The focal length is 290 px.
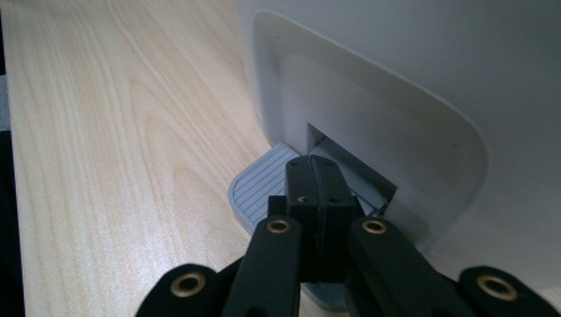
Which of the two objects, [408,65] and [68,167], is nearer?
[408,65]

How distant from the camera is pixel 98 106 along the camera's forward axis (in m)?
0.167

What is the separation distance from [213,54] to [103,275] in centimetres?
14.4

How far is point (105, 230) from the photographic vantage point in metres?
0.120

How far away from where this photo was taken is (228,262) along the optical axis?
10.8 centimetres

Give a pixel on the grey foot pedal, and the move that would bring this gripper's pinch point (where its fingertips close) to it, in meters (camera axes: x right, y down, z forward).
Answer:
(256, 189), offset (-0.017, 0.002, -0.013)

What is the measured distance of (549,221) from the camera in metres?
0.055

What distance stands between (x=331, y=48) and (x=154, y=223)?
0.100 m

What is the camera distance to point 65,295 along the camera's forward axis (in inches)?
4.15

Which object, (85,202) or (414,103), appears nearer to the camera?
(414,103)

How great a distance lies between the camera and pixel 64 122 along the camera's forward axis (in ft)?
0.527

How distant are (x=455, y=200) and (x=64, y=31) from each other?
0.281 metres

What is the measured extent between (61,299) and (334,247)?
103 millimetres

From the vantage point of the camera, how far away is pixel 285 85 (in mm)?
100

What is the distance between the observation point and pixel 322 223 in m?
0.075

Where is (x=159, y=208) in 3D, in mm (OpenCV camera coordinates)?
(-53, 21, 126)

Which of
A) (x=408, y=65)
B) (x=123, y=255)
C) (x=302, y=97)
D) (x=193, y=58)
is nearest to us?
(x=408, y=65)

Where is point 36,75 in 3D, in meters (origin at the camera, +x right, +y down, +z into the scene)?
(-0.160, -0.055, 0.187)
